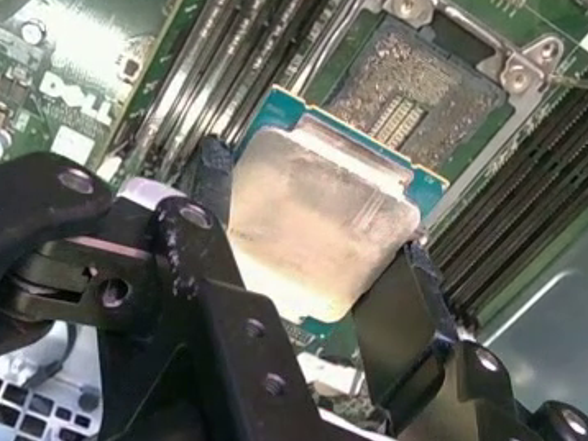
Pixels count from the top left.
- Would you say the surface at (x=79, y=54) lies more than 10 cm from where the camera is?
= Yes.
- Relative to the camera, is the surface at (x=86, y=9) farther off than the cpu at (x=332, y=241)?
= Yes.
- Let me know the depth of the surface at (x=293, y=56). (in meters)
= 0.220
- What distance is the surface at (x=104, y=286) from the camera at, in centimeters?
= 10.4
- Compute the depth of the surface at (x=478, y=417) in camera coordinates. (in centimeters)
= 9.6
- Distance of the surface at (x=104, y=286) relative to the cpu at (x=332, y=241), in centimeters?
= 5.9
